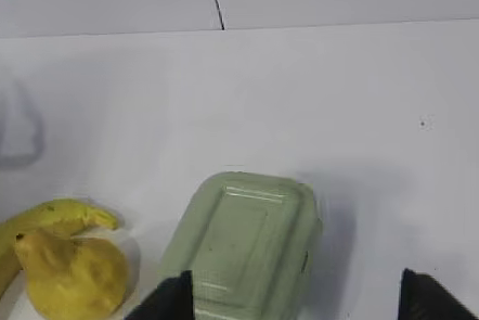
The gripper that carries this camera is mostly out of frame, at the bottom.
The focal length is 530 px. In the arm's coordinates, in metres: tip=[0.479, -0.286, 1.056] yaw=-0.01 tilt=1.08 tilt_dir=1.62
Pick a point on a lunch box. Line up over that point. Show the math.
Lunch box: pixel (244, 256)
Going straight down, the gripper lands: below the image
Gap right in the image: about -0.053 m
Gap up in the image: about 0.143 m
Image right, in the arm's axes = (cos(yaw), sin(yaw)) = (cos(-0.01), sin(-0.01)) = (1.000, -0.010)
Image up, in the arm's axes = (-sin(yaw), cos(yaw)) = (0.010, 1.000)
Move = gap right * image right + gap up * image up = -0.053 * (1.000, -0.010) + 0.143 * (0.010, 1.000) = (-0.052, 0.144) m
New position = tip + move = (0.479, -0.286) + (-0.052, 0.144) = (0.427, -0.142) m
Length of the move = sqrt((-0.052)^2 + 0.144^2) = 0.153 m
Lined up already (within 0.02 m)? 0.153 >= 0.02, so no
